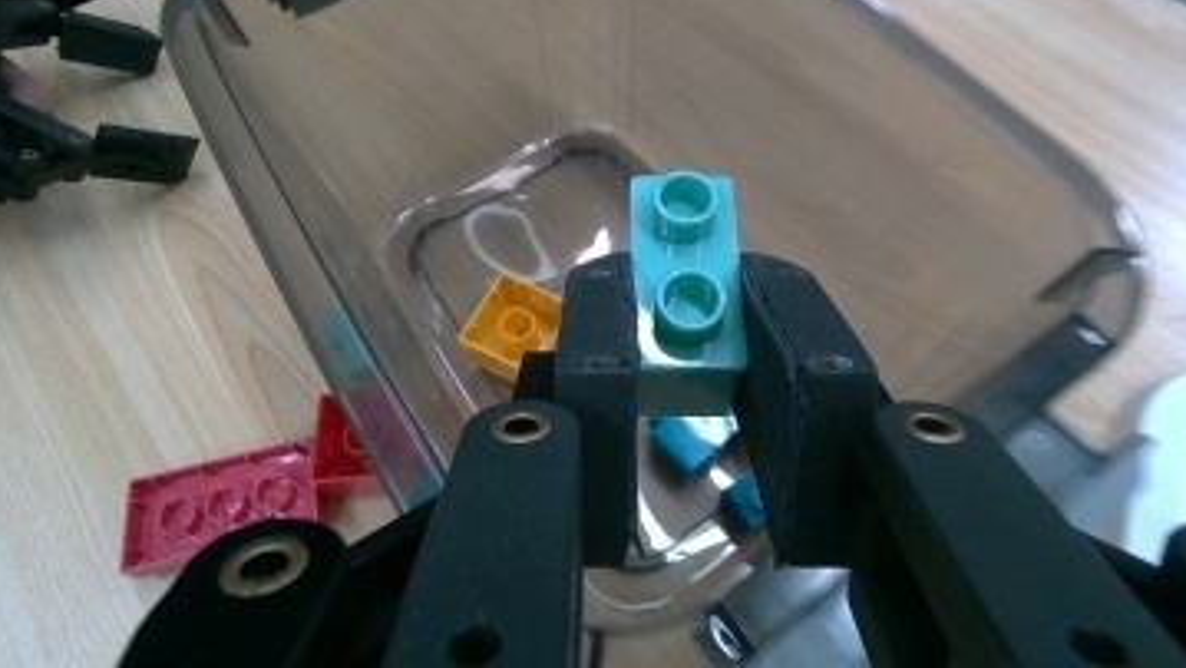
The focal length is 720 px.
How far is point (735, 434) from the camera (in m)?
0.256
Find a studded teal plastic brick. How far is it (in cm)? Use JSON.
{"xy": [682, 200], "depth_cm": 11.5}
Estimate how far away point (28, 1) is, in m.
0.316
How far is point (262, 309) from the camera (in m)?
0.295
